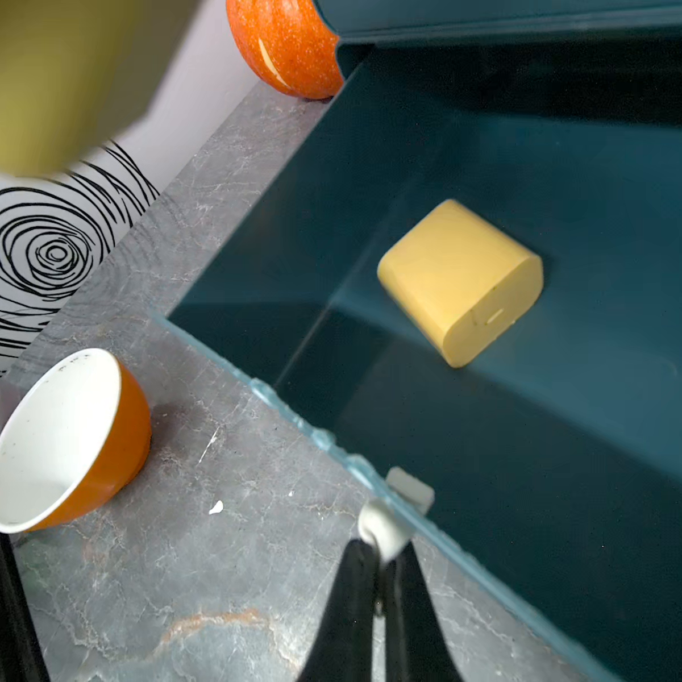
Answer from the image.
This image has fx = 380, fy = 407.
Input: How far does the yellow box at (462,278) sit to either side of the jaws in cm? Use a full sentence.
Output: For the fingers to line up with the yellow box at (462,278), the hand should shift 2.7 centimetres to the right.
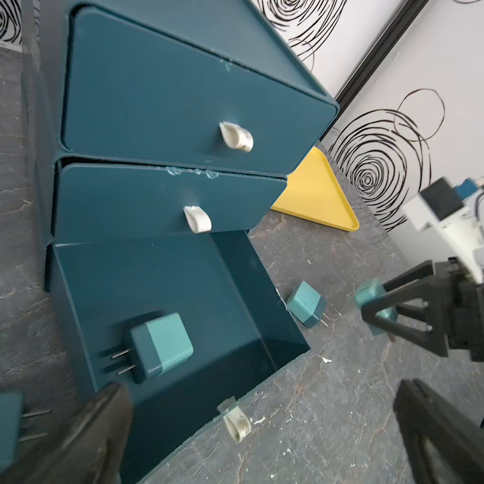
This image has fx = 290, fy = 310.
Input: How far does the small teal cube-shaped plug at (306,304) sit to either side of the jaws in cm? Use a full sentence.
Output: For the fingers to line up with the small teal cube-shaped plug at (306,304), the hand should shift 5.8 centimetres to the right.
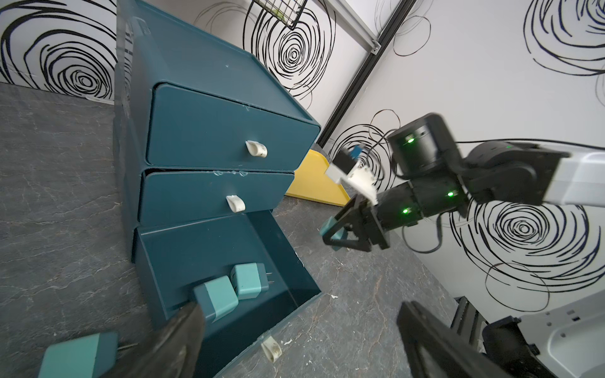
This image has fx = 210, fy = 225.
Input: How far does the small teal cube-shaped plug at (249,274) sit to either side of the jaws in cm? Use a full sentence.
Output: For the fingers to line up with the small teal cube-shaped plug at (249,274), the hand should shift 7.3 centimetres to the left.
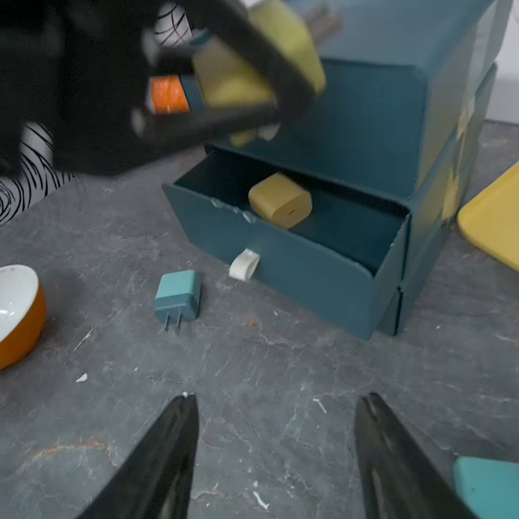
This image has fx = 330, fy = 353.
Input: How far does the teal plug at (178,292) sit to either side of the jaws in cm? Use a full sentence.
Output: For the fingers to line up with the teal plug at (178,292), the hand should shift 10.3 centimetres to the left.
